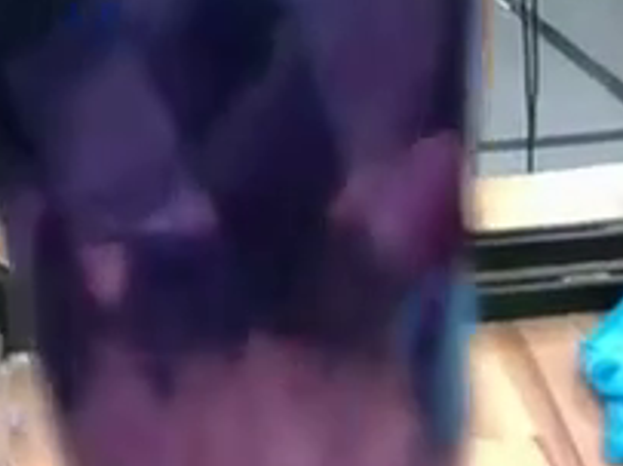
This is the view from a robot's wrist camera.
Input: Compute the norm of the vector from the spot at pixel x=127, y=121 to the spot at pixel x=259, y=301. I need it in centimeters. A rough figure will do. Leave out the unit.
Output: 3
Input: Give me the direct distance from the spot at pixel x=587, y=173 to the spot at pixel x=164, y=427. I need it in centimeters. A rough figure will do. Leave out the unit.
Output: 66
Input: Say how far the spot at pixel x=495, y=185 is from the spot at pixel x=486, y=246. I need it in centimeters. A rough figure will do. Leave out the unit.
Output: 11
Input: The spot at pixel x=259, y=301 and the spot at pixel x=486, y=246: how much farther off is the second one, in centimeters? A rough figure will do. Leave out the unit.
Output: 51
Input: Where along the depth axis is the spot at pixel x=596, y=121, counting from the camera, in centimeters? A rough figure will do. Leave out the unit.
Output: 305
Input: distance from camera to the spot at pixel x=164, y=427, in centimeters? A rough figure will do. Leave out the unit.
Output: 15
